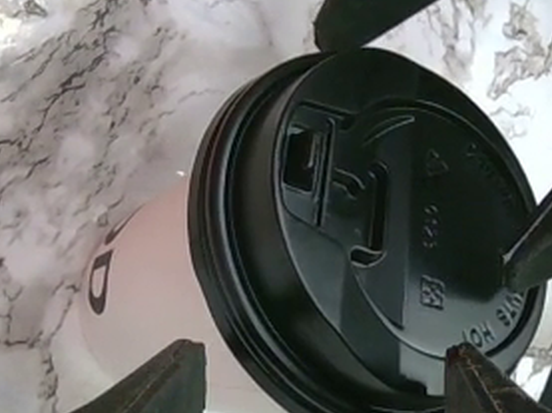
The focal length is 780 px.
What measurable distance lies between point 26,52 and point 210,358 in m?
0.131

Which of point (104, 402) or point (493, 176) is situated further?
point (493, 176)

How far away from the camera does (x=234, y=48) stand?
30.4cm

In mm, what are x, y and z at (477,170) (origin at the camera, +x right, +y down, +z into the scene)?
(48, -8, 182)

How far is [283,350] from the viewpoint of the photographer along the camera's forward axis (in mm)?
149

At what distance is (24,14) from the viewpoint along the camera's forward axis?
10.20 inches

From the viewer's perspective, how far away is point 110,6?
0.277 meters

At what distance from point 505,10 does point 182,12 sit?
0.199 meters

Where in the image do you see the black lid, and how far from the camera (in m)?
(361,254), 0.156 m

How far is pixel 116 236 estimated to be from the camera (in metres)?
0.241

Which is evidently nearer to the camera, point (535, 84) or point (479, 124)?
point (479, 124)

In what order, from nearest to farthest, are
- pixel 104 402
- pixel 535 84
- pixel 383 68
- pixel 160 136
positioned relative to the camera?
1. pixel 104 402
2. pixel 383 68
3. pixel 160 136
4. pixel 535 84

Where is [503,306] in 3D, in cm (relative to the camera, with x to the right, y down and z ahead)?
(5.2, 2.3, 17.5)

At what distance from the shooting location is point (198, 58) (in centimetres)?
29.3

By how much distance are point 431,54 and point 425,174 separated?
0.212 metres

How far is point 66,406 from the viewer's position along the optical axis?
240 millimetres

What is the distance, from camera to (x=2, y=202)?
24.3cm
